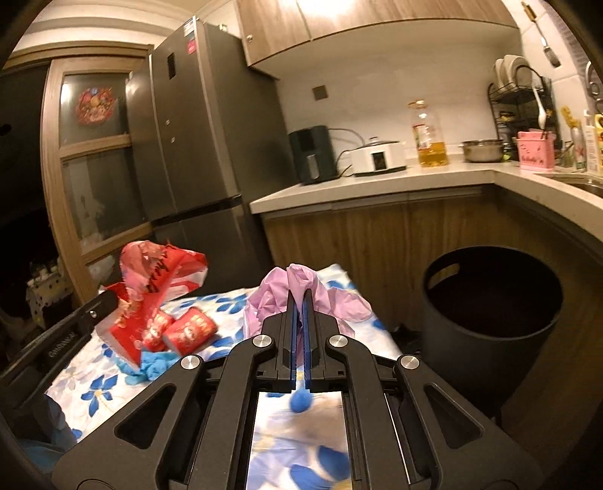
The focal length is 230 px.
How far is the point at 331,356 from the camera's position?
0.078 metres

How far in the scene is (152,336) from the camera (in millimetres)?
308

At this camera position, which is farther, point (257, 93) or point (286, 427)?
point (257, 93)

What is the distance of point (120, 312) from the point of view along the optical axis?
13.8cm

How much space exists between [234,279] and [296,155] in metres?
0.686

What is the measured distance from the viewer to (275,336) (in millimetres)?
90

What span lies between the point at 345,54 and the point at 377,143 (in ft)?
2.018

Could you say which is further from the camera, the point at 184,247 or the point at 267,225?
the point at 184,247

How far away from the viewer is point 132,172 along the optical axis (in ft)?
3.744

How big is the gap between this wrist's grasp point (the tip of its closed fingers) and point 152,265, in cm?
12.0

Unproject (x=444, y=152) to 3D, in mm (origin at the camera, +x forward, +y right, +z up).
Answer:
(869, 687, 415)

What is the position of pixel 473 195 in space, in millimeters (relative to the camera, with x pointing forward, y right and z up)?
(618, 608, 154)

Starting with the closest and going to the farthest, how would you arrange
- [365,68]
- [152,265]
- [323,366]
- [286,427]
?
[323,366] → [152,265] → [286,427] → [365,68]

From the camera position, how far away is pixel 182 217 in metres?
1.004

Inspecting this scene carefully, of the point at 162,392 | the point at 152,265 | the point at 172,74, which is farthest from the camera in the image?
the point at 172,74

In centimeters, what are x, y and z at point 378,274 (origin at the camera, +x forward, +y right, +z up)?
(86.9, 31.7, -13.9)

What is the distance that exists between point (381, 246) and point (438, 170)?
0.364 m

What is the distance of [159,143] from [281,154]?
2.233 feet

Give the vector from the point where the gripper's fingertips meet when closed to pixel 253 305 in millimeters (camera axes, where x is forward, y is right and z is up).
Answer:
(17, -31, -7)

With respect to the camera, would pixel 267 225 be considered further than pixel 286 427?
Yes

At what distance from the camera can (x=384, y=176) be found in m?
0.834

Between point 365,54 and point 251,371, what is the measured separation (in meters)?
1.495

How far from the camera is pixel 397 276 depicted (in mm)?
840

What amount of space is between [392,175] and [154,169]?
1.124 metres

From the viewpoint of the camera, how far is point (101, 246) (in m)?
0.896

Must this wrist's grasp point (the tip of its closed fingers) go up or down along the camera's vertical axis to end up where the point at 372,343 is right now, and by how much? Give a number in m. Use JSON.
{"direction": "down", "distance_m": 0.112}

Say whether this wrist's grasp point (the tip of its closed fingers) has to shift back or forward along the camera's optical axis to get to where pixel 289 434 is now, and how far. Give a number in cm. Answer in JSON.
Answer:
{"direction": "forward", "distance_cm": 4.4}
